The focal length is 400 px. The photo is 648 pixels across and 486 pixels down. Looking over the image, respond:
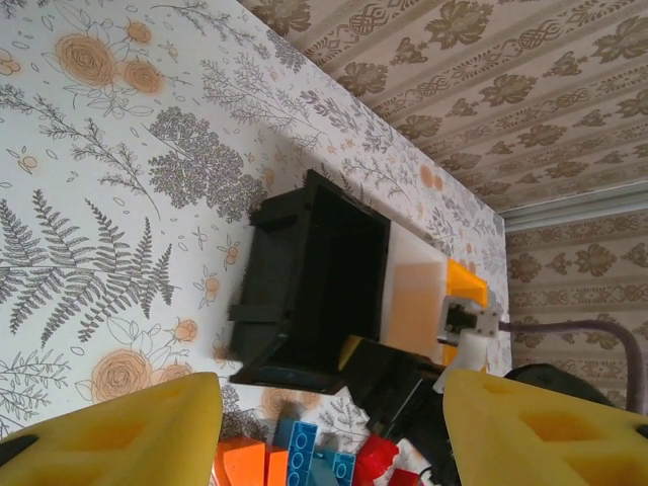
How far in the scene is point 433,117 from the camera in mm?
597

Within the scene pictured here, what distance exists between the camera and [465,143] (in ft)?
2.15

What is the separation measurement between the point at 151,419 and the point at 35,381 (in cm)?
23.7

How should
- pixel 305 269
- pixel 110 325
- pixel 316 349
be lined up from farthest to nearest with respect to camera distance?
pixel 305 269
pixel 316 349
pixel 110 325

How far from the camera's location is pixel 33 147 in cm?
26.2

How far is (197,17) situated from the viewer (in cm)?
37.5

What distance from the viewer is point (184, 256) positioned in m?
0.33

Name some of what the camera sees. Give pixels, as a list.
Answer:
- black bin (304,284)

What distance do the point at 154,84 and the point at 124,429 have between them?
0.33m

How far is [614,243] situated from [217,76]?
793mm

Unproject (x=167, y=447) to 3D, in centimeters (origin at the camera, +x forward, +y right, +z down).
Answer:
(6.5, -2.7, 3.4)

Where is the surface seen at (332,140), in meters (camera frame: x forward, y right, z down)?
(0.493, 0.006, -0.129)

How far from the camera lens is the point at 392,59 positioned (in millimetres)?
490

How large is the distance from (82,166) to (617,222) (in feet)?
2.95

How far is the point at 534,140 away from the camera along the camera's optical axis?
2.079ft

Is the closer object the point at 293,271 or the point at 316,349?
the point at 293,271

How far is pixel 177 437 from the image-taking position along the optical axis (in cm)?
6.9

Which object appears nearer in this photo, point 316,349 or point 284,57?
point 316,349
